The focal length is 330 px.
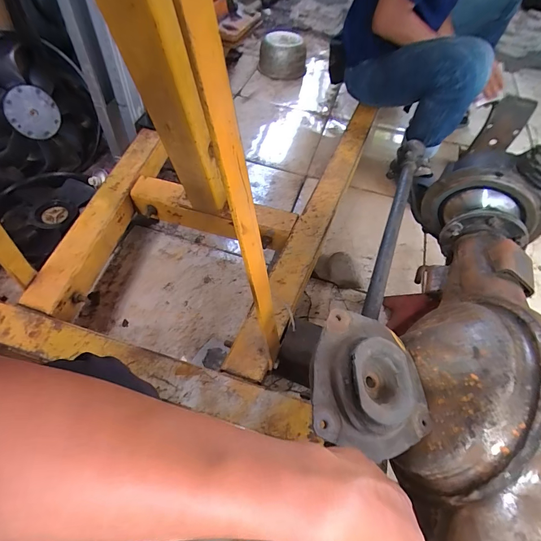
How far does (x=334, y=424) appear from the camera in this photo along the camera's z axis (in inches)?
11.82

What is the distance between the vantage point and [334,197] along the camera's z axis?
795mm

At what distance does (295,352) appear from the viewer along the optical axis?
0.59m

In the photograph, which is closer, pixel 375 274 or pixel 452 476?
pixel 452 476

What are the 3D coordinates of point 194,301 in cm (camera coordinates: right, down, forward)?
(-18.4, 7.6, 80.3)

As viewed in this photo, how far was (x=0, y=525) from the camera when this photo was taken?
15.7 centimetres

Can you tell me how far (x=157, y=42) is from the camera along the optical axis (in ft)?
1.22

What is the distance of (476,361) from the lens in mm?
327

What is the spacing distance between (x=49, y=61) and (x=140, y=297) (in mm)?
663

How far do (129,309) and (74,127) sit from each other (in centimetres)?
64.2

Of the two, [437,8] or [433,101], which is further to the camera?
[437,8]

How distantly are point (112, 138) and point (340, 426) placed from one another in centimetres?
100.0

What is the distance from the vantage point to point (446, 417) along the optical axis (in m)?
0.33

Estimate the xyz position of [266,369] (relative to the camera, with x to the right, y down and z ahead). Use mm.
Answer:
(-6, 169, 563)

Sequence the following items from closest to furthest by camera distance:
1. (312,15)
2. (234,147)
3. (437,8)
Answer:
(234,147), (437,8), (312,15)

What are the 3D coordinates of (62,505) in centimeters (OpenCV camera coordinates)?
(-10.0, 11.3, 16.0)

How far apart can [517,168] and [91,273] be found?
78.4 centimetres

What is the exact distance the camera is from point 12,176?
35.01 inches

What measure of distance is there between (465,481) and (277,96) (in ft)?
4.73

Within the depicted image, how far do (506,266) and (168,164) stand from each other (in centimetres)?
91.8

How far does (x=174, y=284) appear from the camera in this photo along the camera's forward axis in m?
0.82

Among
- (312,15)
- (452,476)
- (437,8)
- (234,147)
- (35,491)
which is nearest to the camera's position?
(35,491)

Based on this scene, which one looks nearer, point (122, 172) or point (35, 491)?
point (35, 491)
